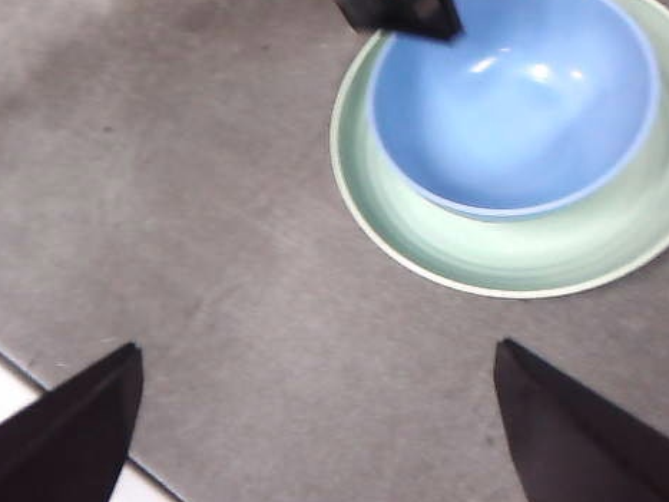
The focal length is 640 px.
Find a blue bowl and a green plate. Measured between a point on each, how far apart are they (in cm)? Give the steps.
Blue bowl: pixel (509, 119), depth ≈ 37.3 cm
Green plate: pixel (575, 248), depth ≈ 33.2 cm
Offset across the image ≈ 7.5 cm
Depth offset = 37.3 - 33.2 = 4.1 cm
Total distance = sqrt(offset across the image^2 + depth offset^2) = sqrt(7.5^2 + 4.1^2) = 8.5 cm
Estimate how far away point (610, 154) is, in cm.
33.1
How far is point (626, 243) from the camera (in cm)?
32.2
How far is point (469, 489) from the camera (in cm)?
30.7
